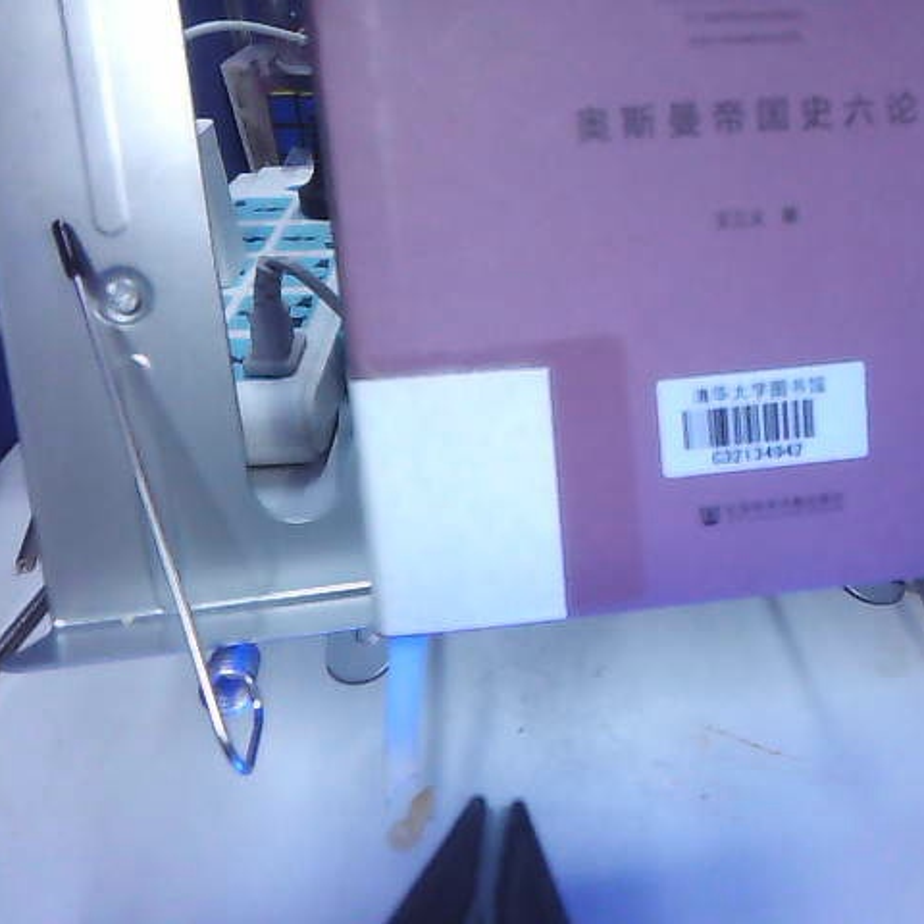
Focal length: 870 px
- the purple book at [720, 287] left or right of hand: right
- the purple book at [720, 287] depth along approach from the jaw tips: 87 mm
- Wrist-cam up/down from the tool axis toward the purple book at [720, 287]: up
